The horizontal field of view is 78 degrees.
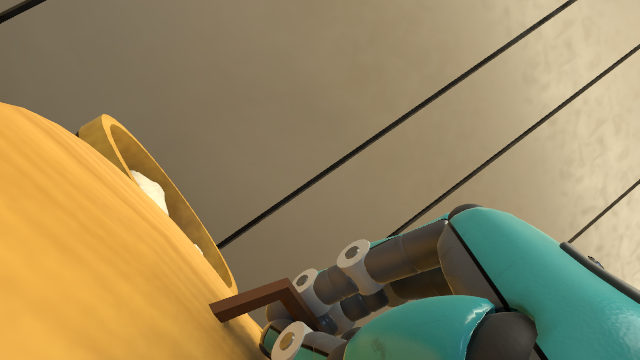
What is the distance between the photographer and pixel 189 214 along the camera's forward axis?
1.217 feet

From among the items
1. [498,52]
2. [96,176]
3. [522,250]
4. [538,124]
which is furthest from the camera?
[538,124]

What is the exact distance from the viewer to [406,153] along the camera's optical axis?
1.926ft

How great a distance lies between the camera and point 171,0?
1.495ft

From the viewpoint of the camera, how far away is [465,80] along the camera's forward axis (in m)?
0.60

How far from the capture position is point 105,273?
0.199ft

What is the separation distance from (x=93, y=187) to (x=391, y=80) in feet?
1.71

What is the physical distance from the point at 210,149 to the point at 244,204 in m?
0.08

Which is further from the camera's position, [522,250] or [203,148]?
[203,148]

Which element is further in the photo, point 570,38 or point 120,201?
point 570,38

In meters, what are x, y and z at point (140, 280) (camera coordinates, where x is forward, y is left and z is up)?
(0.069, 0.031, -0.018)

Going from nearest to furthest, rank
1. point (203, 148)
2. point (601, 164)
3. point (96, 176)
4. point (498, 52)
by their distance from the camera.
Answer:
point (96, 176) → point (203, 148) → point (498, 52) → point (601, 164)

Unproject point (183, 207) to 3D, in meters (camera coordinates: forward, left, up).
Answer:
(0.370, 0.128, -0.026)

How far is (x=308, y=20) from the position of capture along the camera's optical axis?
51.0 centimetres

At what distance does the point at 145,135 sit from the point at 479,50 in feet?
1.62

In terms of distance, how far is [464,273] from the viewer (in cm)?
6.7

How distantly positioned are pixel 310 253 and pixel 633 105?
66.2cm

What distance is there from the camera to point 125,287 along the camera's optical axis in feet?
0.21

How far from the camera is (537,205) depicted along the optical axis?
0.69 meters

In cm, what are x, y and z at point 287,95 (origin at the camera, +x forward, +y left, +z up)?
(51.6, 4.3, 11.1)

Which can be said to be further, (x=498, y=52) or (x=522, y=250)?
(x=498, y=52)

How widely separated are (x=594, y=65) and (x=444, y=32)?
312 mm

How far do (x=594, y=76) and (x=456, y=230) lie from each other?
2.560 ft
